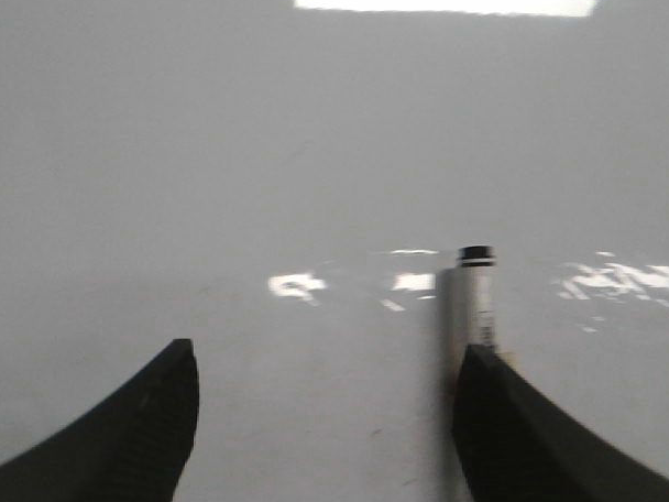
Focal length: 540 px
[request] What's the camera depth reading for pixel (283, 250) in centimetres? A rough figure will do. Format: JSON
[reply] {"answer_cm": 25}
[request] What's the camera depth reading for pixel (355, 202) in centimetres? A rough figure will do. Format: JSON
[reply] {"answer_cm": 26}
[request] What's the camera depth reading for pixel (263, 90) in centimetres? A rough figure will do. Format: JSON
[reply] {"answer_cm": 25}
